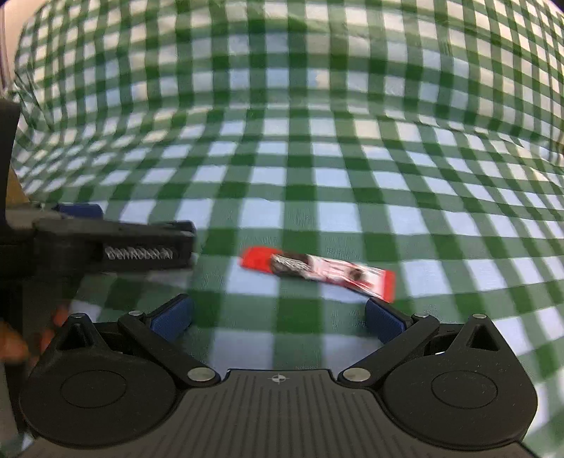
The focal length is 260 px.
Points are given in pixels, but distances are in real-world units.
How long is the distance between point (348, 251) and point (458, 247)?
0.094 m

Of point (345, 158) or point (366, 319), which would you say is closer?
point (366, 319)

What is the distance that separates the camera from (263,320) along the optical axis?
0.455 ft

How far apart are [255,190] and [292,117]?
17.4 cm

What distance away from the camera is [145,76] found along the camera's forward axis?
34.5 centimetres

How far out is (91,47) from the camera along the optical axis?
30.6cm

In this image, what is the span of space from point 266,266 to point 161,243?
67mm

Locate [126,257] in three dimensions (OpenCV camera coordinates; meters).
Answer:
(-0.081, 0.012, 0.121)

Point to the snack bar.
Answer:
[317,273]

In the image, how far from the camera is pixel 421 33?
0.280 m

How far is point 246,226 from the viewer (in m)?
0.194

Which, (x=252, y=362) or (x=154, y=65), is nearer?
(x=252, y=362)

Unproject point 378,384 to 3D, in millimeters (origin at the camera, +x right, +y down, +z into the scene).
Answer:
(25, 37, 55)

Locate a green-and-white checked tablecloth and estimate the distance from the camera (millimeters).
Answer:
[317,176], 242 millimeters

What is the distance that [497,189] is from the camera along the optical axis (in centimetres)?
23.7

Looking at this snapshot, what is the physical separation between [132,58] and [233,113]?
0.227 meters

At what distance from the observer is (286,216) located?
20.2 centimetres

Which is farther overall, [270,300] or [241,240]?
[241,240]

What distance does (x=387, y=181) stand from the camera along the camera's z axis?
0.237 m
